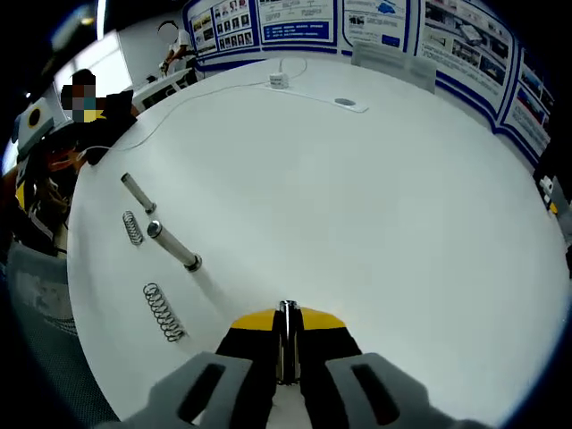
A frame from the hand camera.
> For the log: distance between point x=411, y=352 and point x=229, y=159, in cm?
Close to 27.1 cm.
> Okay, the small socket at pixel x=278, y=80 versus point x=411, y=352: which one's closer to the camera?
The closer one is point x=411, y=352.
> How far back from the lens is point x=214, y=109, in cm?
32.6 cm or so.
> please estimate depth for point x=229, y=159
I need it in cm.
I'd say 21.6 cm.
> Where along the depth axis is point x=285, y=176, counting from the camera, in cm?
I'd estimate 19.3 cm.
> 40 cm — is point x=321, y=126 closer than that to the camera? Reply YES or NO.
YES.
